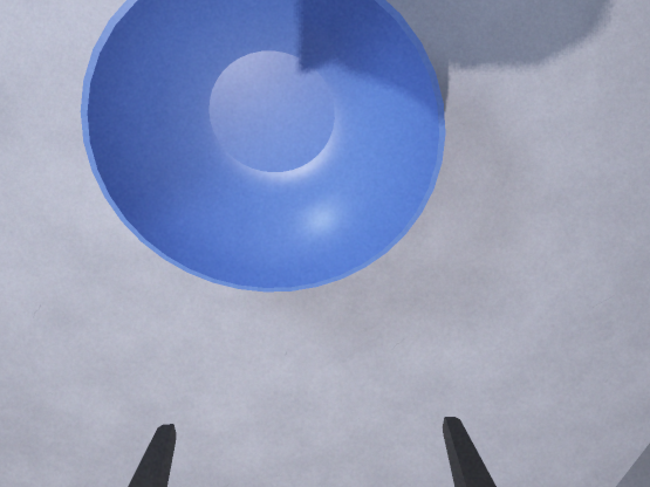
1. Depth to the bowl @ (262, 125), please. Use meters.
Somewhere near 0.308 m.
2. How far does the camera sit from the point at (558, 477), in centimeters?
The depth is 51.3 cm.
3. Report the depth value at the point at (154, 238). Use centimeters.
It's roughly 29.4 cm from the lens.
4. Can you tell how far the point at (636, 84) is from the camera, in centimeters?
Looks like 30.5 cm.
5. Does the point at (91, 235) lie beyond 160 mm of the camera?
Yes.
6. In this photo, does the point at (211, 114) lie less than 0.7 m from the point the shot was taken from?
Yes.
